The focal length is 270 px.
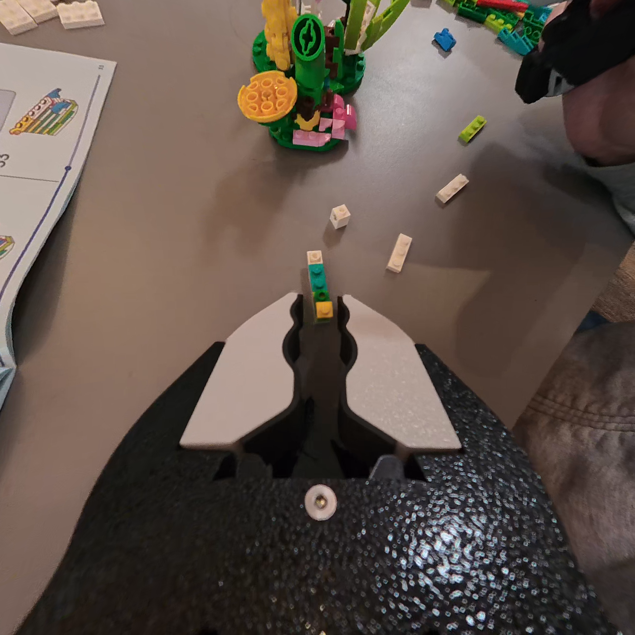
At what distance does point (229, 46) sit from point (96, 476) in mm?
271

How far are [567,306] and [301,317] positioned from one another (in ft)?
0.548

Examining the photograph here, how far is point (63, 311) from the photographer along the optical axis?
0.131m

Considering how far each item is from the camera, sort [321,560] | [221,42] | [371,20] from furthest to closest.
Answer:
[221,42], [371,20], [321,560]

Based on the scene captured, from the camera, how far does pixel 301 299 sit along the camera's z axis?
0.132 metres

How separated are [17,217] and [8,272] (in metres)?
0.034

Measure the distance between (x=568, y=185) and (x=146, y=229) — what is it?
28.4 centimetres

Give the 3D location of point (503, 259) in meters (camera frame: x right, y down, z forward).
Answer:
(0.119, -0.037, 0.170)

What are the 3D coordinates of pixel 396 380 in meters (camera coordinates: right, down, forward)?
(0.024, 0.019, 0.080)

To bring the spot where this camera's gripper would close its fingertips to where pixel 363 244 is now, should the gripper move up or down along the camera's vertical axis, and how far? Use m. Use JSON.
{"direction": "up", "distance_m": 0.035}

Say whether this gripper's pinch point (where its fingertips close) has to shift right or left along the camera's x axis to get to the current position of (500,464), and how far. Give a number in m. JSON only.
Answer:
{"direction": "right", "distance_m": 0.040}

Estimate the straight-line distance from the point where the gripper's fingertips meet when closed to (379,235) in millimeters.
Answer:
59

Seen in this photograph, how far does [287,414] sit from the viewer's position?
0.229 ft

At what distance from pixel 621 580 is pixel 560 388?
13.9 centimetres

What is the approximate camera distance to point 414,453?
6.2cm

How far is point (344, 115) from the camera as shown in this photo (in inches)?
6.51

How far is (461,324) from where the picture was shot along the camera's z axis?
0.156 meters

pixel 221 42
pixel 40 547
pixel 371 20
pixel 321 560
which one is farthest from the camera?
pixel 221 42

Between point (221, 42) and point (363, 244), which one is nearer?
point (363, 244)

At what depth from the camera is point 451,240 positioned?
16.9 centimetres

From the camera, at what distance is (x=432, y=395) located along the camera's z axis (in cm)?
7.6

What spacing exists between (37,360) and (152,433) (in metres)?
0.108

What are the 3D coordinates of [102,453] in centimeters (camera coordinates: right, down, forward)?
(-9.5, 6.0, 11.8)

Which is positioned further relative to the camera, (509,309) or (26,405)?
(509,309)

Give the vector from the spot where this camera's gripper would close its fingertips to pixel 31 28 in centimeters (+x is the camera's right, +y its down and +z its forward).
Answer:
(-18.3, -17.5, 2.6)

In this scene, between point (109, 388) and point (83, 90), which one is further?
point (83, 90)

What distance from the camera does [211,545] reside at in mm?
44
